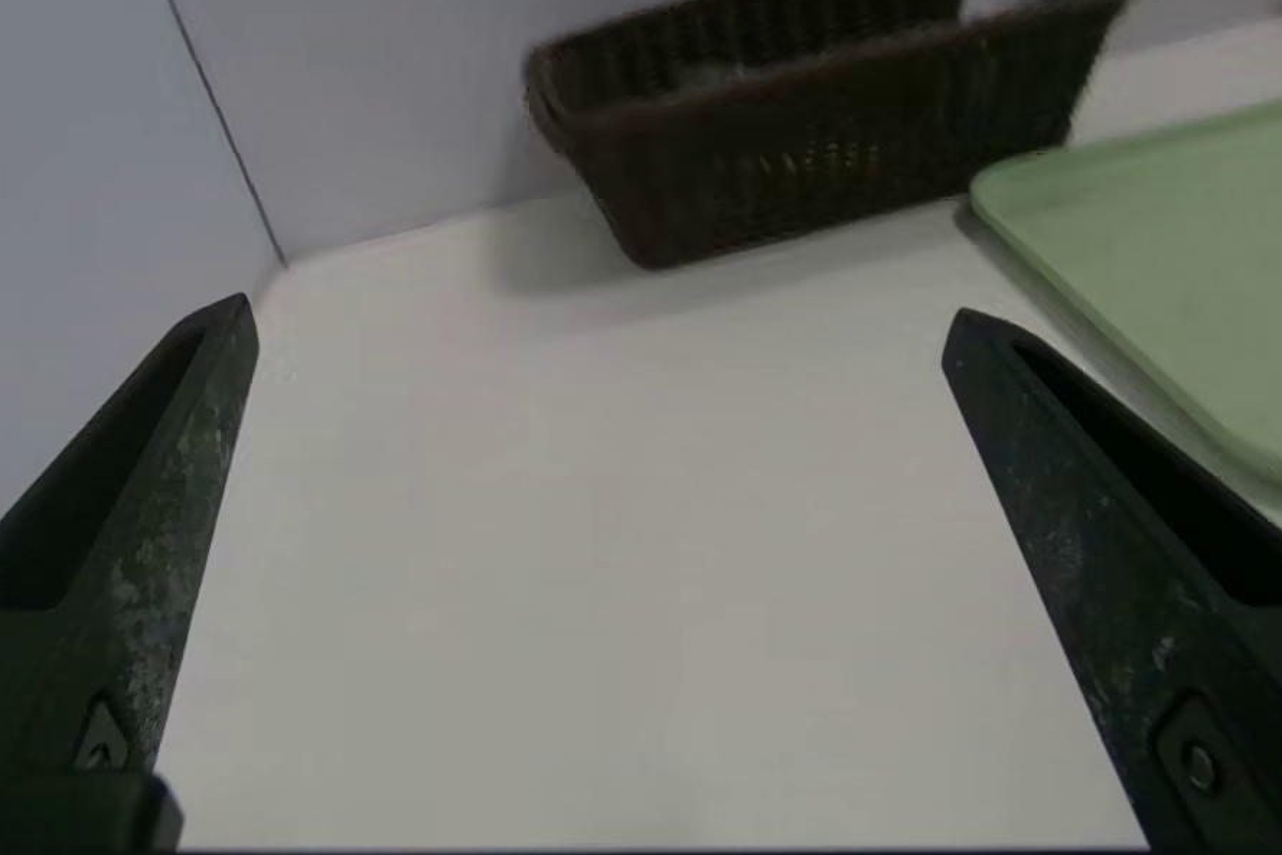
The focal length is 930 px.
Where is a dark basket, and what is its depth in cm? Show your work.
Location: (832, 95)
Endpoints: (572, 165), (1122, 12)
Size in the image = √((1122 − 572)² + (165 − 12)²) = 571 px
Actual size ≈ 25.4 cm
Depth = focal length × actual size / size in the image = 930 × 25.4 / 571 = 41.4 cm
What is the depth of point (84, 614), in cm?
7.3
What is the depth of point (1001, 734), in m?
0.225
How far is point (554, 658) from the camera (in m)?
0.287
